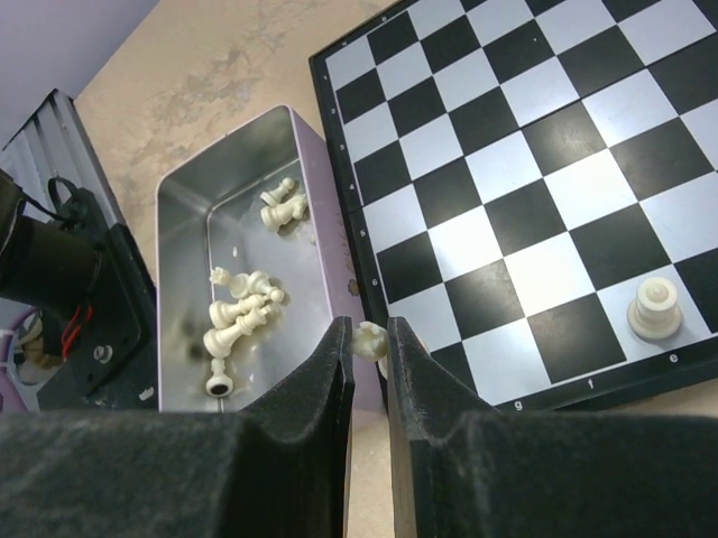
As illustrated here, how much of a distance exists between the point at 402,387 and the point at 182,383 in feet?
0.76

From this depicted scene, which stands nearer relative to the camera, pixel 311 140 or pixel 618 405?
pixel 618 405

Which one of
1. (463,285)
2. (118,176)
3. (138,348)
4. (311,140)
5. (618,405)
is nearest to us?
(618,405)

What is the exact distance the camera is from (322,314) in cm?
29.0

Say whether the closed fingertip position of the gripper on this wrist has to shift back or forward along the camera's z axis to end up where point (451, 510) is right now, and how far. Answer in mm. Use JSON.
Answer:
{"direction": "back", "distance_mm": 107}

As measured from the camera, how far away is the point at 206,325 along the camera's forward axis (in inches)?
12.87

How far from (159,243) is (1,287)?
4.80 inches

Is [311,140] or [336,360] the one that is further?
[311,140]

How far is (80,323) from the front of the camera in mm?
384

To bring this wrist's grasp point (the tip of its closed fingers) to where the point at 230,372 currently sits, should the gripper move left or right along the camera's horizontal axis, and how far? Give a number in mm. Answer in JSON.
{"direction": "left", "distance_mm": 84}

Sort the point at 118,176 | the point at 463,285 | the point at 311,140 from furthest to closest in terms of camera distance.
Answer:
the point at 118,176, the point at 311,140, the point at 463,285

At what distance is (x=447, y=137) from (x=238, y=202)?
6.48 inches

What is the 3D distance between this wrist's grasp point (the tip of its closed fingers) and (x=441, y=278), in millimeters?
103

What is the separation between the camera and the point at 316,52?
1.236 feet

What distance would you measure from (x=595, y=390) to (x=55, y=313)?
38.2cm

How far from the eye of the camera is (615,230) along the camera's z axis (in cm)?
21.0

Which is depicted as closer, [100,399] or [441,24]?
[441,24]

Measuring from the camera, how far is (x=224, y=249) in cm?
35.0

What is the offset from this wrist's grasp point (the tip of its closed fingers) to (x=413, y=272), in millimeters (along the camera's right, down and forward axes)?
(25, -16, 104)

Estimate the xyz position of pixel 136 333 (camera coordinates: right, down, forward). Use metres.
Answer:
(-0.160, 0.046, 0.353)

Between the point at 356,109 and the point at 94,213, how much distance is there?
26.4 centimetres

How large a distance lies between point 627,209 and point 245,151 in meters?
0.23

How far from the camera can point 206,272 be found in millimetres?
347

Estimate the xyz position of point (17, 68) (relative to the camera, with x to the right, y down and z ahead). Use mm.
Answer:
(-372, -218, 542)

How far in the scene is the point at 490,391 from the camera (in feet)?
0.70

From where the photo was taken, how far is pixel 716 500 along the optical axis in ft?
0.10

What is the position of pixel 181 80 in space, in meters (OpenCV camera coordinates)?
(-0.165, -0.176, 0.460)
